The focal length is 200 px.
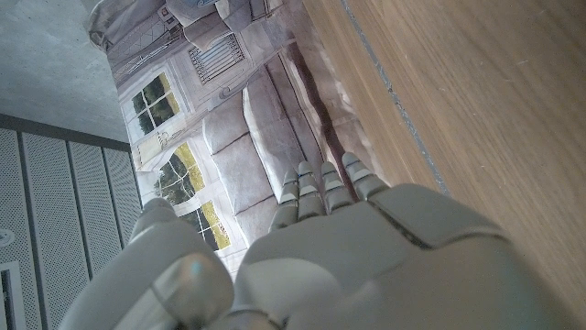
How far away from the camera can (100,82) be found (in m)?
1.180

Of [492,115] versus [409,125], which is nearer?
[492,115]

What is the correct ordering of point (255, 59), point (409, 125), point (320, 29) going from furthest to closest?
1. point (255, 59)
2. point (320, 29)
3. point (409, 125)

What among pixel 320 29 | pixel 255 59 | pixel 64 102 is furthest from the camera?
pixel 64 102

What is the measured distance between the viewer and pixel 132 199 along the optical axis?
1.479 meters

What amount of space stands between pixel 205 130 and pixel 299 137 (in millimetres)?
309

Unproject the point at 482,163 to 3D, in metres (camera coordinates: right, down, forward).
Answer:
(0.192, -0.006, 0.201)

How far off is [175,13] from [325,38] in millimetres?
690

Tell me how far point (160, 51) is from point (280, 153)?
27.80 inches

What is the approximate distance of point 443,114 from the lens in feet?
0.755

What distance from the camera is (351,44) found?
42.1cm

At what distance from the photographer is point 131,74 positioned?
0.879 metres

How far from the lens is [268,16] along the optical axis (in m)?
0.764

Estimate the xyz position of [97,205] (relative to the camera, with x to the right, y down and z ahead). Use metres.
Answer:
(-1.217, 0.208, 1.297)

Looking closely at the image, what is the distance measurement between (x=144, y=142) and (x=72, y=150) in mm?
962

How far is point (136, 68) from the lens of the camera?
876mm

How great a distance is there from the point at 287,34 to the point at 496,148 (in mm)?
723

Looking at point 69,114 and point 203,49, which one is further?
point 69,114

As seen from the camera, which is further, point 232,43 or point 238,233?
point 232,43

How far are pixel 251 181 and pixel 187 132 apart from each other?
11.38 inches

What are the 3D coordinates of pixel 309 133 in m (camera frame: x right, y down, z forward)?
(0.063, -0.100, 0.601)

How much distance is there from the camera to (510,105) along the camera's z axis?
5.95 inches

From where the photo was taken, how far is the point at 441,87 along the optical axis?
0.216 meters
